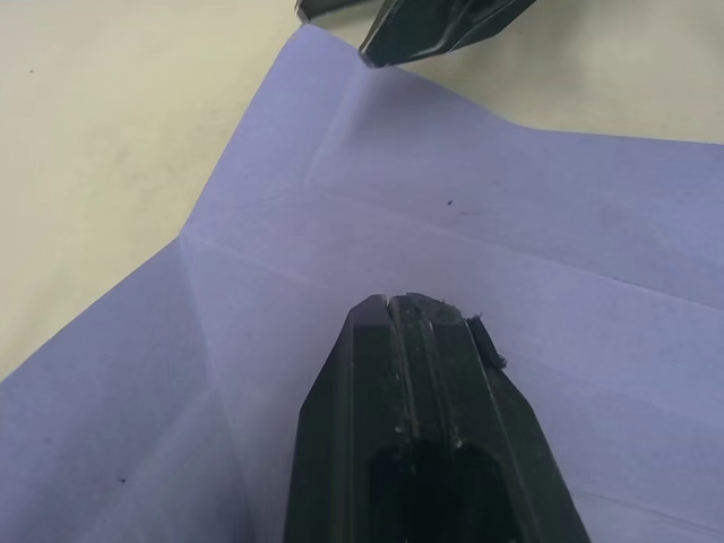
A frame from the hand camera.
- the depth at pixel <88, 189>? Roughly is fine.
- It's about 0.12 metres away.
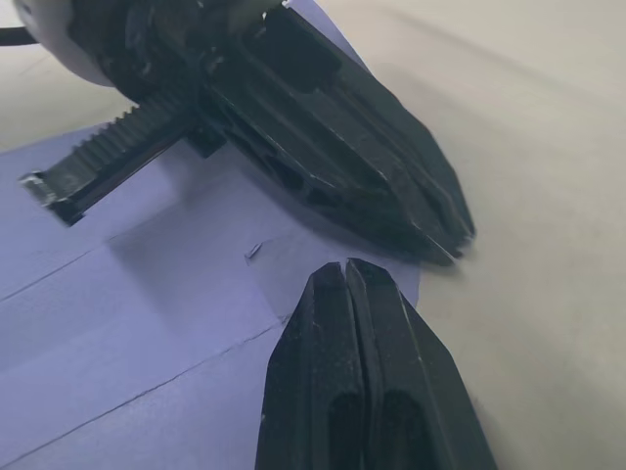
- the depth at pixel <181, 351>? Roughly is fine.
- It's about 0.09 metres away.
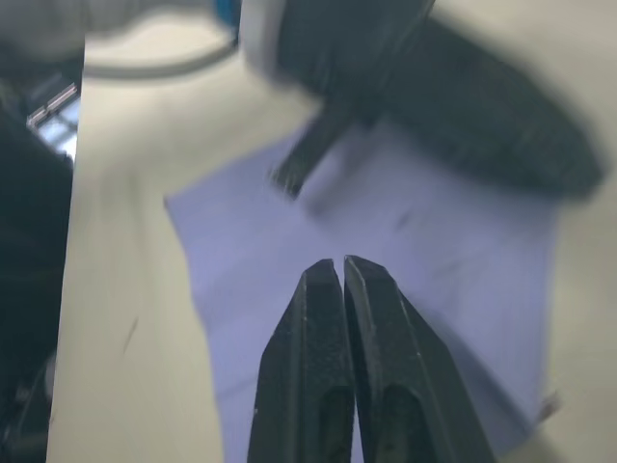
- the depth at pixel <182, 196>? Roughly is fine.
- It's about 0.20 metres away.
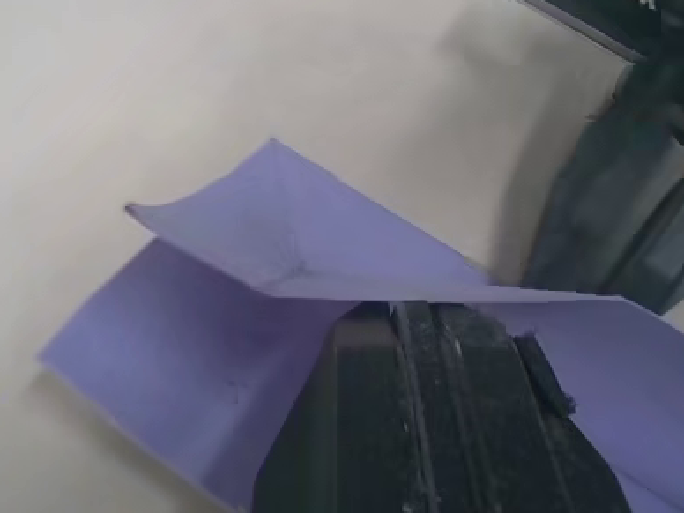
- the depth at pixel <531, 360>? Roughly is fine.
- It's about 0.07 metres away.
